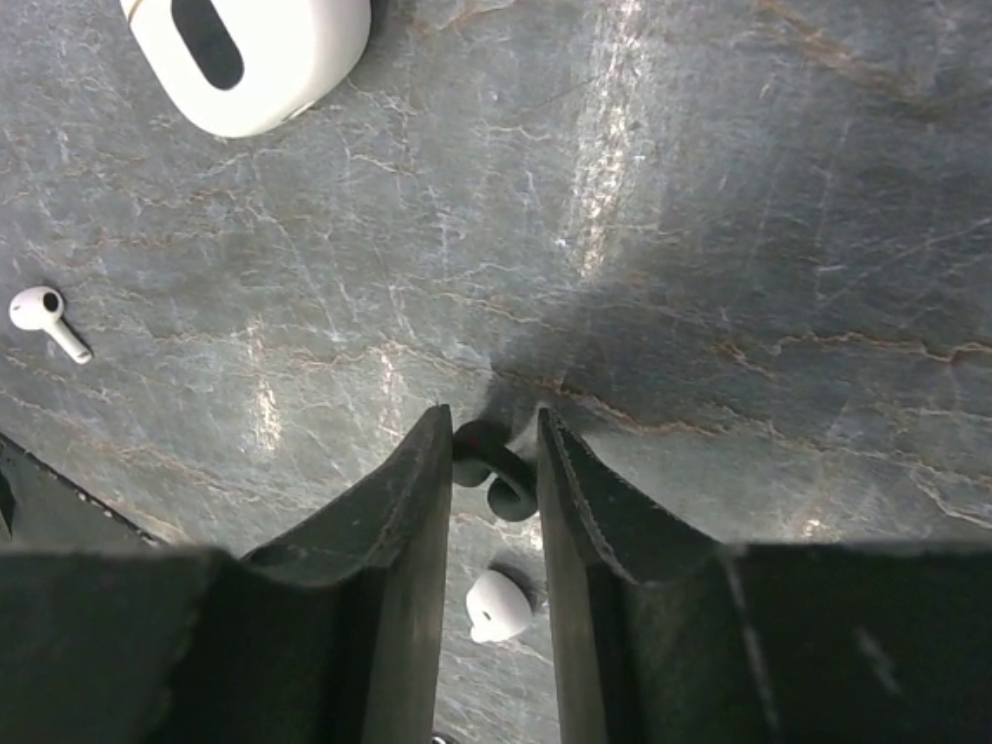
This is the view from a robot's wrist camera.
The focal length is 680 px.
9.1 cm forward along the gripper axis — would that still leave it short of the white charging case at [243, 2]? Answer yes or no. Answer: No
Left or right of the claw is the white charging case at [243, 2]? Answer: left
